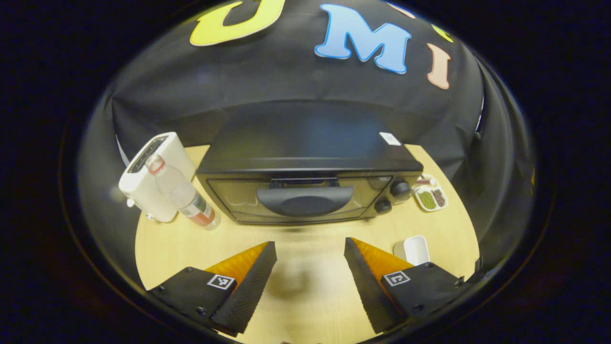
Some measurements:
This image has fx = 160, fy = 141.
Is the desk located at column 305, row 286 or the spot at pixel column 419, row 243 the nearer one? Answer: the desk located at column 305, row 286
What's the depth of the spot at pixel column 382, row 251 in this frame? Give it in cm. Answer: 10.4 centimeters
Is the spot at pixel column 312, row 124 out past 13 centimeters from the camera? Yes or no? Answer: yes
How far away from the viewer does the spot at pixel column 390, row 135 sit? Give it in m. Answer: 0.218 meters
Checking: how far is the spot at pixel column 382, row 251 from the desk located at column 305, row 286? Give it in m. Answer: 0.179 meters
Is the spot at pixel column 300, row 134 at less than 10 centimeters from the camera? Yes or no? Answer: no
